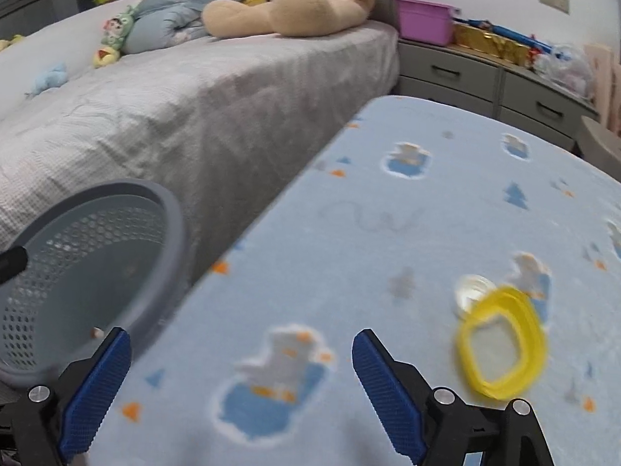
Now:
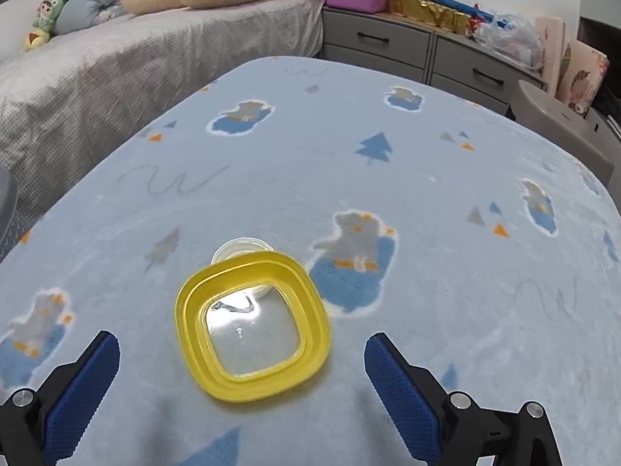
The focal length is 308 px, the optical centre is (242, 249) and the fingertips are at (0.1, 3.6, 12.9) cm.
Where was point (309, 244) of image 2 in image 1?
[504, 280]
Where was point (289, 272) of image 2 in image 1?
[516, 304]
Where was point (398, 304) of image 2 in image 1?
[561, 323]
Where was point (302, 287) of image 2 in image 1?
[525, 316]
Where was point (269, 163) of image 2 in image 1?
[453, 208]
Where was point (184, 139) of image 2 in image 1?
[368, 178]
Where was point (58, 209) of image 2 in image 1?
[257, 238]
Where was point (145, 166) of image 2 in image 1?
[343, 201]
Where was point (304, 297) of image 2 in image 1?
[525, 323]
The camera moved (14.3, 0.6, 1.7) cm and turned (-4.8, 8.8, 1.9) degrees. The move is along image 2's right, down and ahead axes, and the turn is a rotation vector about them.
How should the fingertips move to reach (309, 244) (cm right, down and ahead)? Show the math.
Match in image 1: (504, 280)
Lens distortion: too large to triangulate
Depth by eye ≈ 20.0 cm
Right of the camera = (x - centre x) · depth / focal length = (309 - 242) · 20.0 / 308 = 4.4 cm
Down from the camera = (y - centre y) · depth / focal length = (244 - 249) · 20.0 / 308 = -0.3 cm
From the fingertips = (right, down, depth) - fingertips = (4.4, -0.3, 20.0) - (0.1, 3.6, 12.9) = (4.3, -3.9, 7.1) cm
Between the fingers? no
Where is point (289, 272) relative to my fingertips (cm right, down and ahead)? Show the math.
Match in image 1: (516, 304)
Lens distortion: too large to triangulate
Depth by eye ≈ 16.0 cm
Right of the camera = (x - centre x) · depth / focal length = (289 - 242) · 16.0 / 308 = 2.4 cm
Down from the camera = (y - centre y) · depth / focal length = (272 - 249) · 16.0 / 308 = 1.2 cm
From the fingertips = (right, down, depth) - fingertips = (2.4, 1.2, 16.0) - (0.1, 3.6, 12.9) = (2.3, -2.4, 3.1) cm
Between the fingers? no
